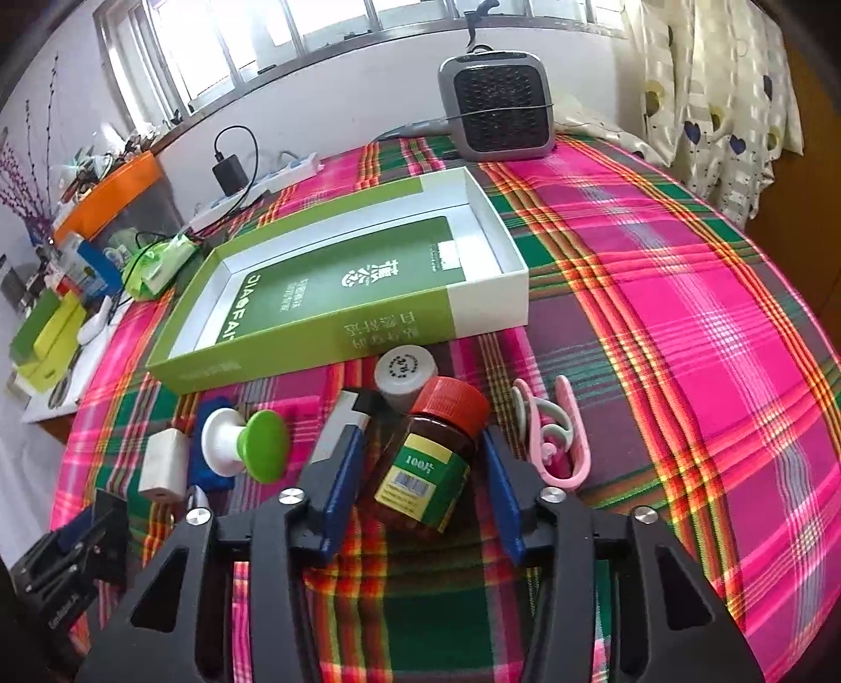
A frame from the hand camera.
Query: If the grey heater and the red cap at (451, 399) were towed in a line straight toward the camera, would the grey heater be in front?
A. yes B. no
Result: B
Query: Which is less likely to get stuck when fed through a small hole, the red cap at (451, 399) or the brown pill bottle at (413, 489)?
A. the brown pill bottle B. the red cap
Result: B
